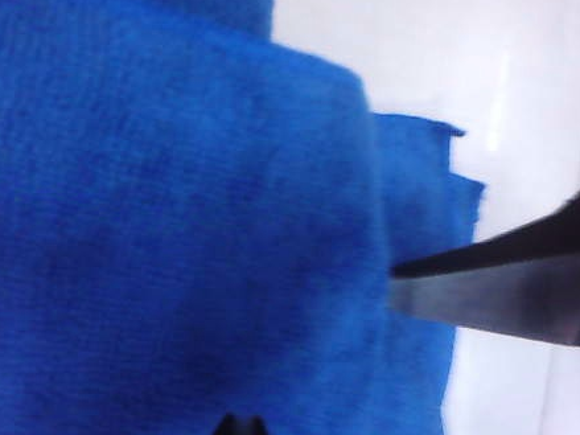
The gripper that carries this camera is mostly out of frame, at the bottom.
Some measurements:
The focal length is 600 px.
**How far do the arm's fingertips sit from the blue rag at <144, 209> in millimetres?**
56 mm.

